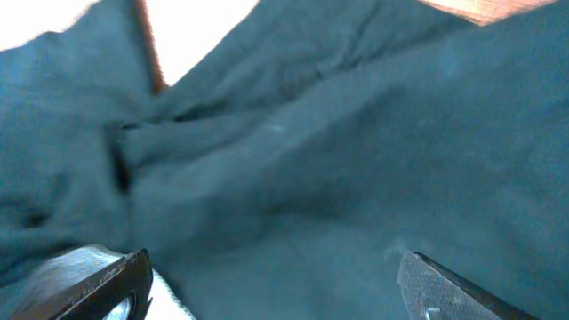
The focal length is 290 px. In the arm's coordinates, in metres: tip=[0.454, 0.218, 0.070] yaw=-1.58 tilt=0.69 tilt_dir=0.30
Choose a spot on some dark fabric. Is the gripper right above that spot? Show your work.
Dark fabric: pixel (354, 140)
Going straight down, the gripper lands at: (315, 247)
Error right in the picture ≈ 0.025 m
Error up in the picture ≈ 0.064 m
Picture right, in the arm's axes = (cos(yaw), sin(yaw)) = (cos(-1.58), sin(-1.58)) = (-0.009, -1.000)
Picture up, in the arm's axes = (-sin(yaw), cos(yaw)) = (1.000, -0.009)
Move = error right × picture right + error up × picture up = 0.025 × (-0.009, -1.000) + 0.064 × (1.000, -0.009) = (0.064, -0.026) m
Target = tip + move = (0.454, 0.218) + (0.064, -0.026) = (0.518, 0.192) m
Distance to move = √(0.064² + (-0.026)²) = 0.069 m
Lined up (within 0.02 m)? 0.069 ≥ 0.02, so no
